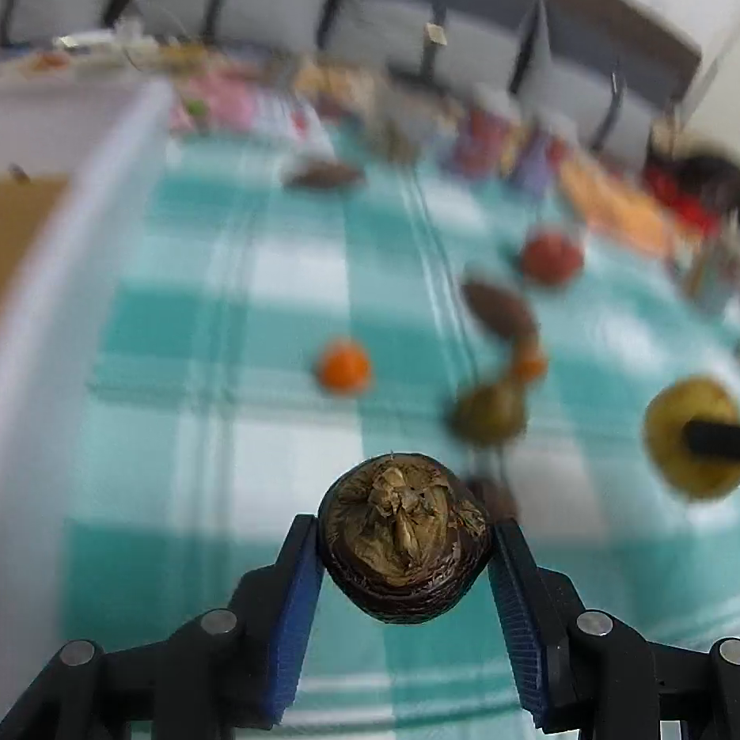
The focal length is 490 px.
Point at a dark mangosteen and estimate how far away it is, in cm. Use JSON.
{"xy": [404, 539], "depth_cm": 9.6}
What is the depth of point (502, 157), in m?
0.559
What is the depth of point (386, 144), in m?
0.540
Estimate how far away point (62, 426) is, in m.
0.184
